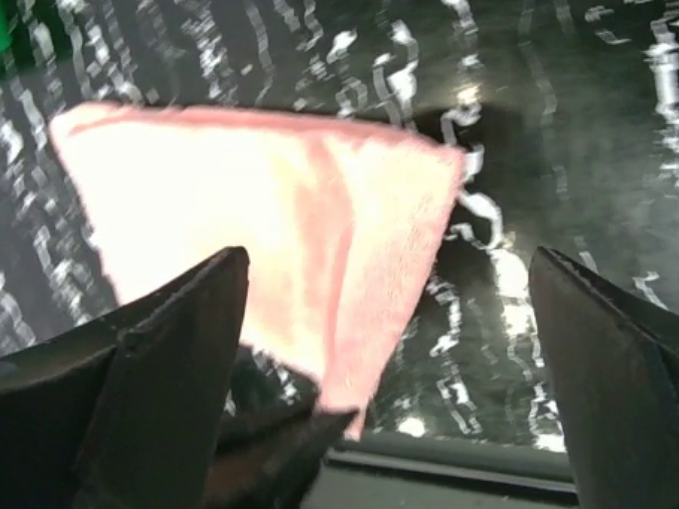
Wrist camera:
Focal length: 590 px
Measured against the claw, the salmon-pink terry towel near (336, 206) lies left.
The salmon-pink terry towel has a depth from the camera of 36.5 centimetres.
